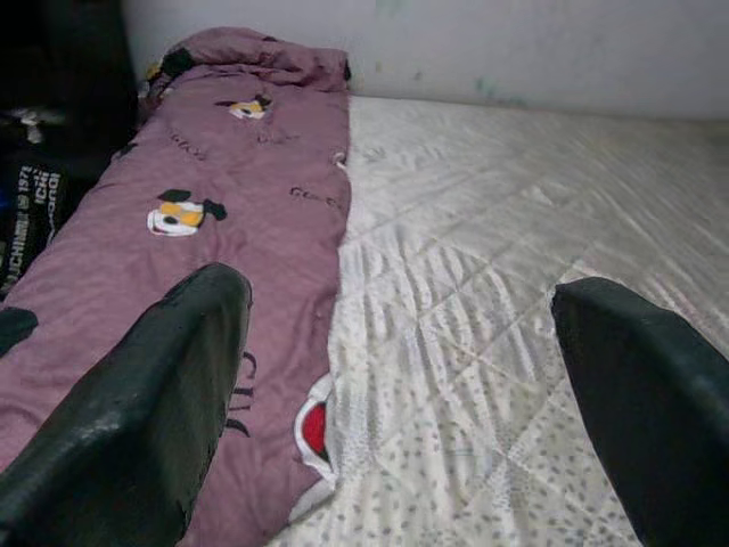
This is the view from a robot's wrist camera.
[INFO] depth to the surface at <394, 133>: 1.17m
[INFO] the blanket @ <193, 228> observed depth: 0.74m
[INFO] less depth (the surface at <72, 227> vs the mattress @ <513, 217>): the surface at <72, 227>
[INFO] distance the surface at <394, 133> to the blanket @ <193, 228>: 0.62m
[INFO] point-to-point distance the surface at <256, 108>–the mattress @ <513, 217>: 0.66m
